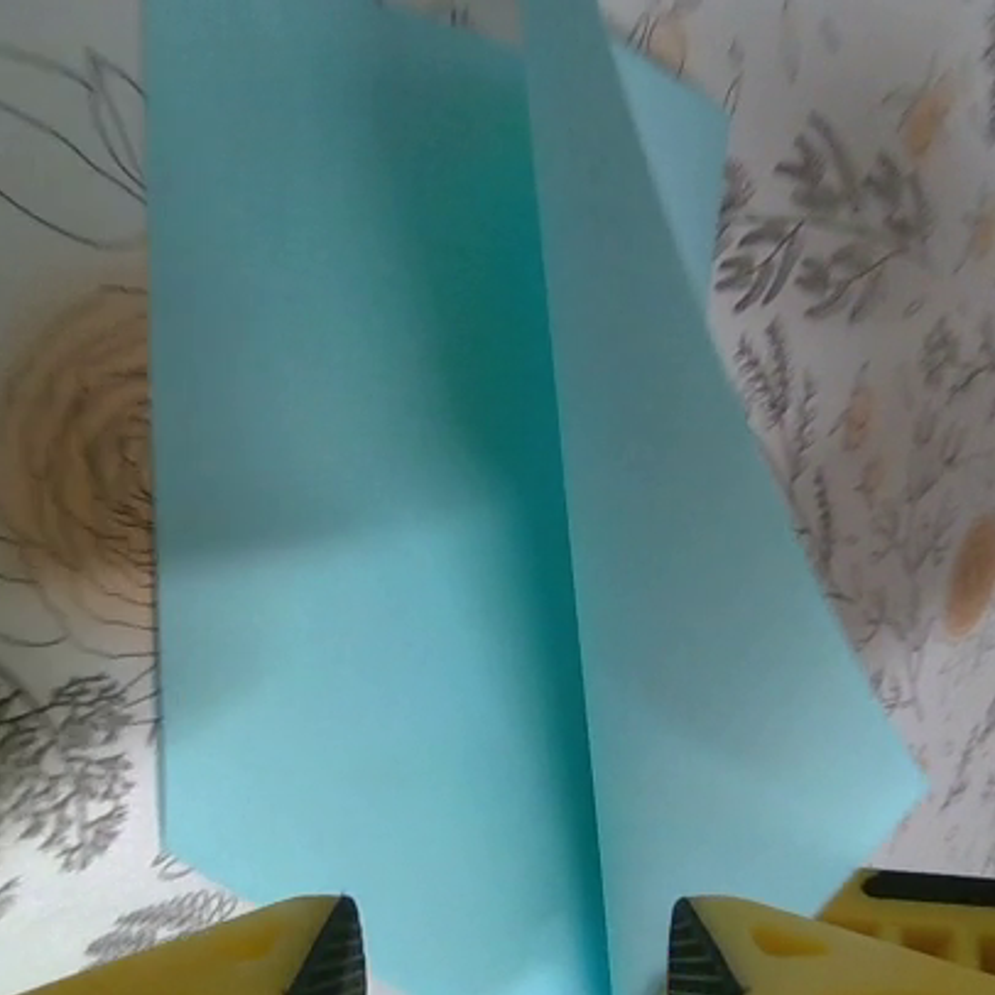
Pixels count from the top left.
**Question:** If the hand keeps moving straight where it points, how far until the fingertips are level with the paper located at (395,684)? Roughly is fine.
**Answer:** approximately 0.05 metres

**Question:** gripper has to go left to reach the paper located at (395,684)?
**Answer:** yes

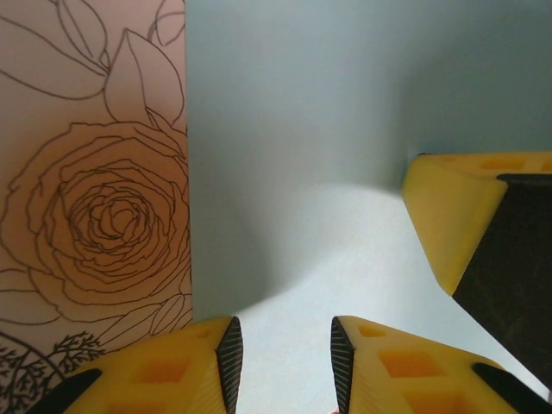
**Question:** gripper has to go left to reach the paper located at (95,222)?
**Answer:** yes

